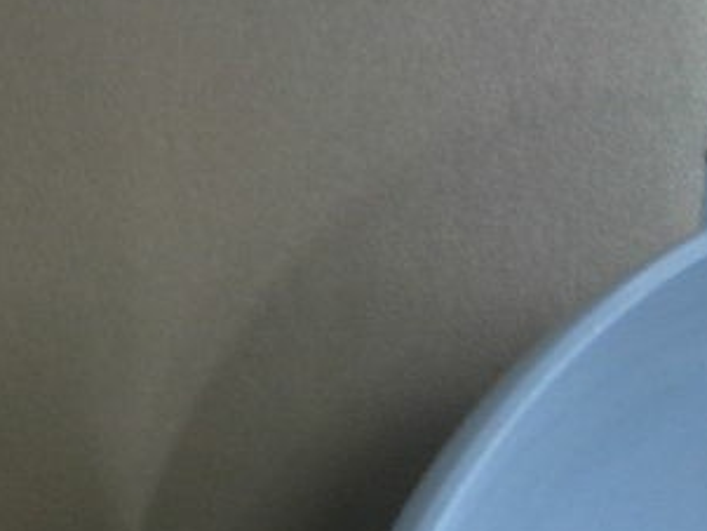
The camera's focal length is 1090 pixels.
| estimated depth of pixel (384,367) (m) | 0.170 |
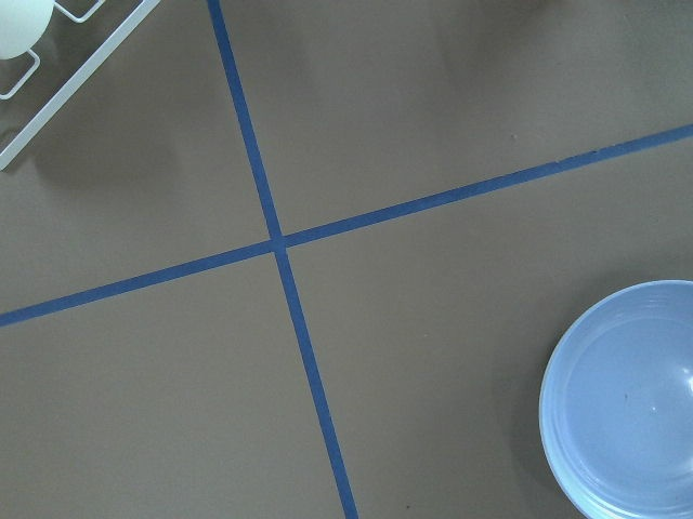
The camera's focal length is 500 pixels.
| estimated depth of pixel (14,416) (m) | 0.406 |
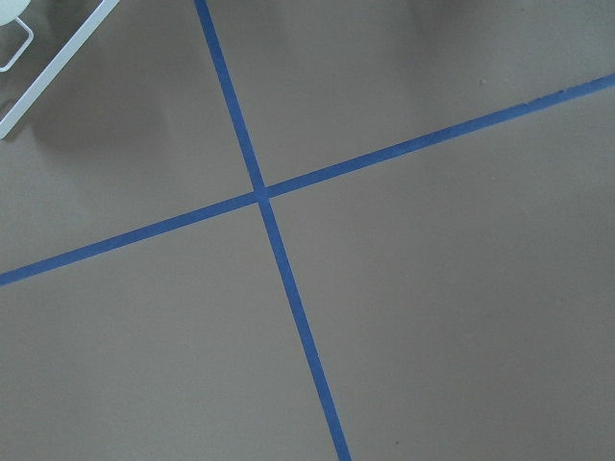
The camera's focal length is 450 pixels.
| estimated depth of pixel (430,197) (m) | 0.372 |
